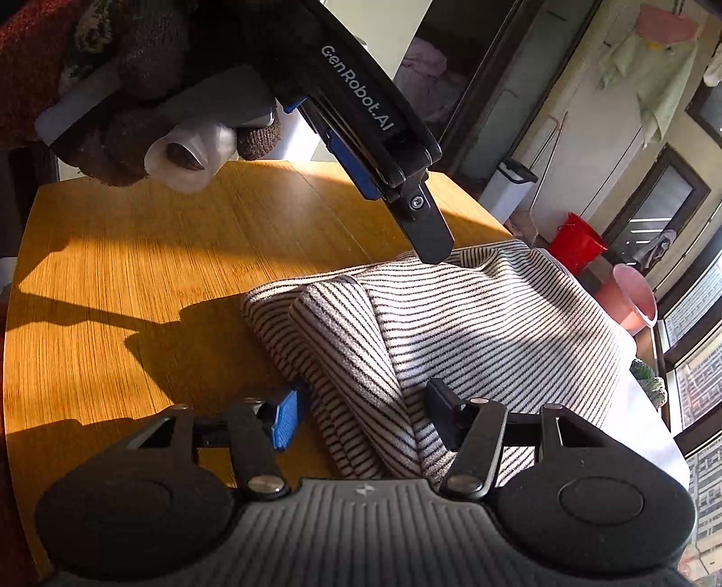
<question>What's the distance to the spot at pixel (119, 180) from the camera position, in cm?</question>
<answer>11.5cm.</answer>
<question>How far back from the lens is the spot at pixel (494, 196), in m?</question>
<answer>1.739m.</answer>
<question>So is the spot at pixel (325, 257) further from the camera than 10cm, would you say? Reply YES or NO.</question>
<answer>YES.</answer>
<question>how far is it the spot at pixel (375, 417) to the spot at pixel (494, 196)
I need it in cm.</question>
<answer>188.3cm.</answer>
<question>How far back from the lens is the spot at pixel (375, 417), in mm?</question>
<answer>136mm.</answer>
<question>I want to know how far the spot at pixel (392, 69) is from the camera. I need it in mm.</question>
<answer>654mm.</answer>
